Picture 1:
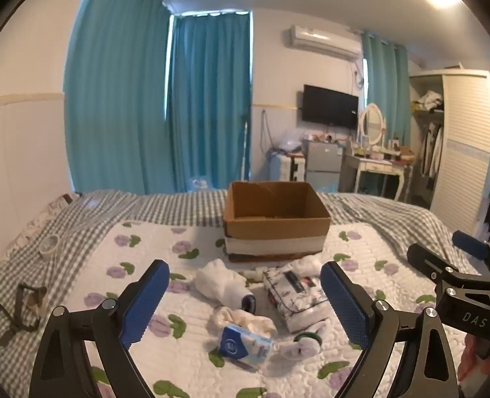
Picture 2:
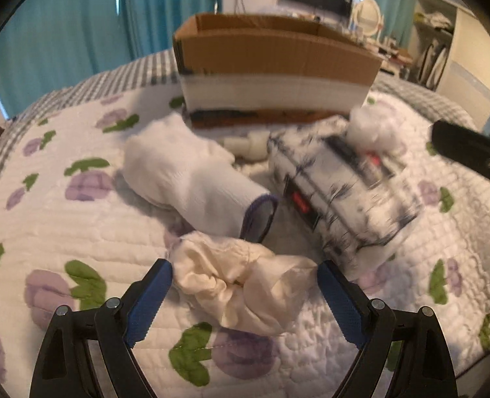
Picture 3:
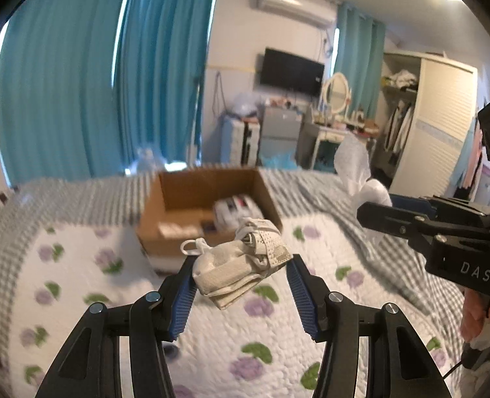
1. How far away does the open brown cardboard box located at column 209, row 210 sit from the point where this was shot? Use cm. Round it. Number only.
43
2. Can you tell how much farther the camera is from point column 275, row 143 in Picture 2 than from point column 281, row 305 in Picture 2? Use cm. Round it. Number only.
5
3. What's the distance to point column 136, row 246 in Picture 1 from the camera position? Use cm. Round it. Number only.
41
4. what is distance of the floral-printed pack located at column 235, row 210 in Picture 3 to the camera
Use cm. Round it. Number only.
35
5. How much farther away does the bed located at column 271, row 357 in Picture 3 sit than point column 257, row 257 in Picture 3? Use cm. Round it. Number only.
10
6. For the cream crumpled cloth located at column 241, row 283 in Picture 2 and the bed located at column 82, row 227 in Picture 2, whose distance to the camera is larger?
bed
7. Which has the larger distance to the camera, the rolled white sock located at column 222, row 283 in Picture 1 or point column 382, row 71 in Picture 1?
point column 382, row 71 in Picture 1
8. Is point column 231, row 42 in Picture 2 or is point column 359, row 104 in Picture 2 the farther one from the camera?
point column 359, row 104 in Picture 2
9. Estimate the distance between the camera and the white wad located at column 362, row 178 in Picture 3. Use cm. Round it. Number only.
14
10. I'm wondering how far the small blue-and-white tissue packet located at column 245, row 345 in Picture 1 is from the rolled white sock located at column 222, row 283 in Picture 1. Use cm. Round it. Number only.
12
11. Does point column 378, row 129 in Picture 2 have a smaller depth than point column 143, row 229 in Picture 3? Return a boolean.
true
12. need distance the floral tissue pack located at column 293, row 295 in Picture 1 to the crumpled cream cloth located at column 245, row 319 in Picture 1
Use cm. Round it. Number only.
8
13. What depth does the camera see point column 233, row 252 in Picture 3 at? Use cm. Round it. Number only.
10
